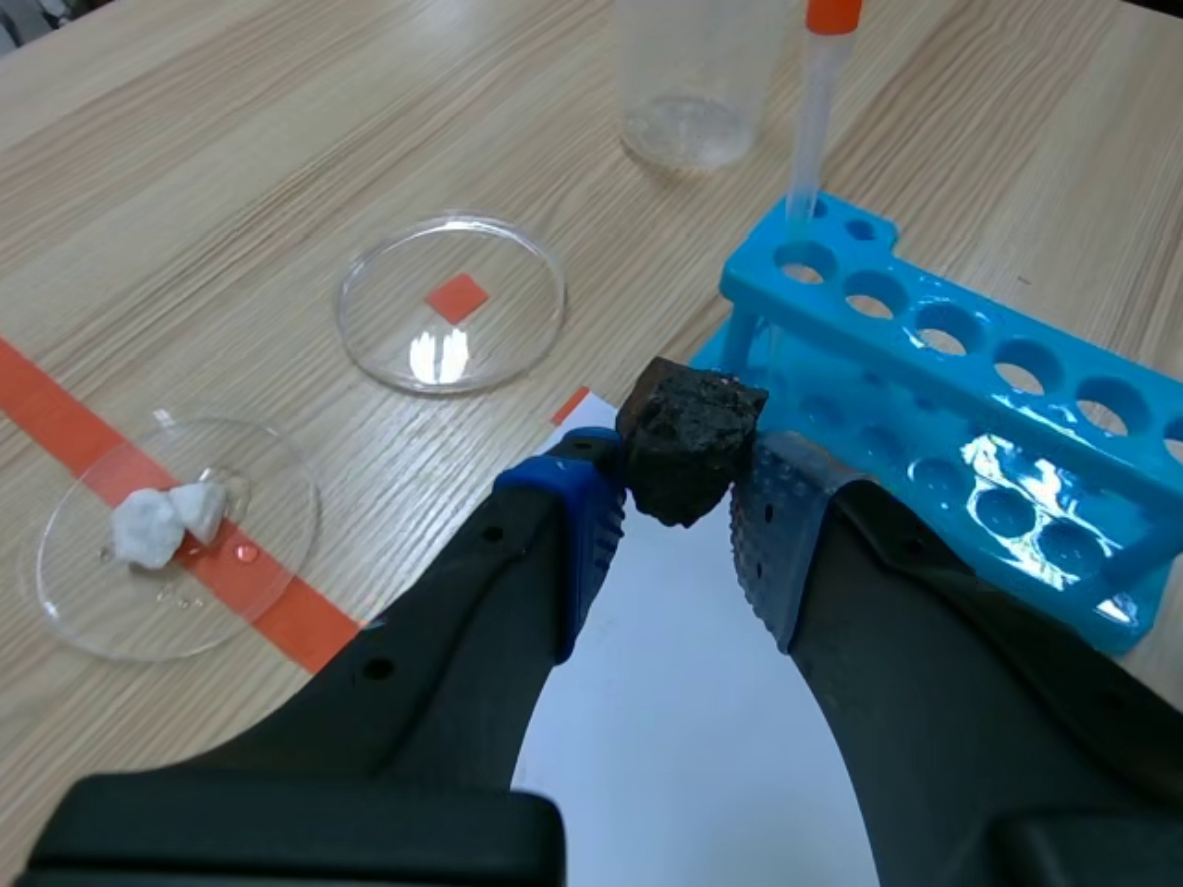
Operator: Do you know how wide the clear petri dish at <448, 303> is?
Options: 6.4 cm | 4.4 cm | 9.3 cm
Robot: 9.3 cm
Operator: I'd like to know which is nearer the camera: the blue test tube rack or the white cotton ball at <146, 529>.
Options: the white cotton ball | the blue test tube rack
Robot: the blue test tube rack
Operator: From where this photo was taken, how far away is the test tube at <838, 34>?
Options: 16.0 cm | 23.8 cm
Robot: 16.0 cm
